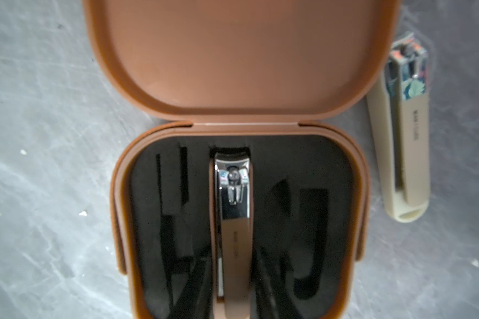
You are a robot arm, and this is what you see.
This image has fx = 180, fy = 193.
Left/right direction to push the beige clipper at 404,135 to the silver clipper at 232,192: left.
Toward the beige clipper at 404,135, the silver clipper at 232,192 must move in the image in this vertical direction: up.
